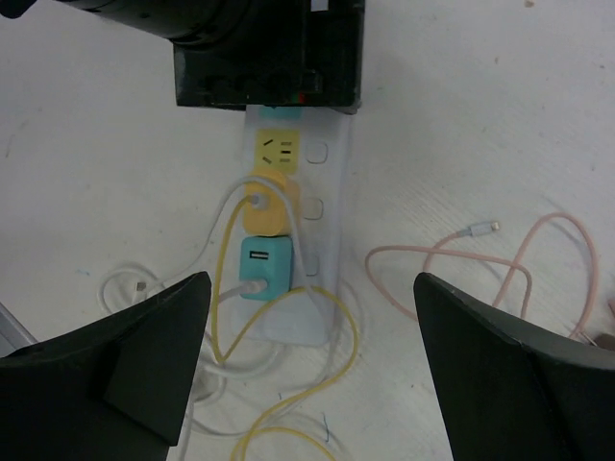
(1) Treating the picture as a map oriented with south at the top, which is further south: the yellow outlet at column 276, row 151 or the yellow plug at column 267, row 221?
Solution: The yellow outlet
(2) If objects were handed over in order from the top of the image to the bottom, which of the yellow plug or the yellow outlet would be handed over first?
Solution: The yellow outlet
